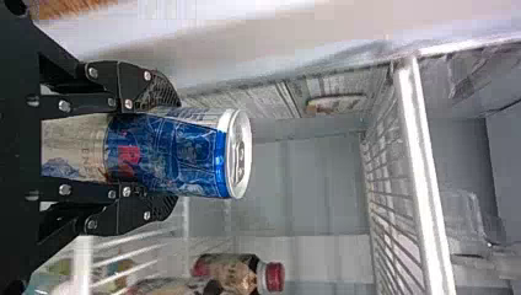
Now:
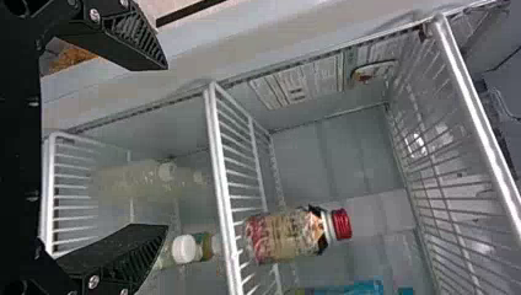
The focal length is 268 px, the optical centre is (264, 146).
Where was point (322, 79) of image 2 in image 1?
[267, 105]
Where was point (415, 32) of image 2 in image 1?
[383, 69]
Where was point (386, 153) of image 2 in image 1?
[355, 188]
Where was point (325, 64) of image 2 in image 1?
[262, 92]
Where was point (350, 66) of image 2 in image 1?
[302, 96]
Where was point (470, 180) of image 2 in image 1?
out of view
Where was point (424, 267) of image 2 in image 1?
out of view
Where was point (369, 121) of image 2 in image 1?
[342, 146]
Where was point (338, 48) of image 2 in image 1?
[271, 79]
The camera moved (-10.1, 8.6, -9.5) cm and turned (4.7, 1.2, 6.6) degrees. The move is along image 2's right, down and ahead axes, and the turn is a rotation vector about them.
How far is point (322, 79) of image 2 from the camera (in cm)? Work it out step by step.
In image 1: (267, 105)
Lens distortion: small
With the camera's turn undone = (267, 105) rotated by (-4.7, -1.2, -6.6) degrees = (258, 127)
Shift in x = 258 - 322 = -64 px
Pixels from centre = 258 - 264 = -6 px
Depth = (focal length * move right - pixels from centre * move ahead) / shift = (268 * (-10.1) - (-6) * (-9.5)) / (-64) = (-2706.8 - 57) / (-64) = -2763.8 / (-64) = 43.2 cm
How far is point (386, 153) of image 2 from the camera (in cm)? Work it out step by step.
In image 1: (355, 188)
Lens distortion: small
With the camera's turn undone = (355, 188) rotated by (-4.7, -1.2, -6.6) degrees = (356, 200)
Shift in y = 200 - 153 = 47 px
Pixels from centre = 200 - 146 = 54 px
Depth = (focal length * move down - pixels from centre * move ahead) / shift = (268 * 8.6 - 54 * (-9.5)) / 47 = (2304.8 - (-513)) / 47 = 2817.8 / 47 = 60.0 cm
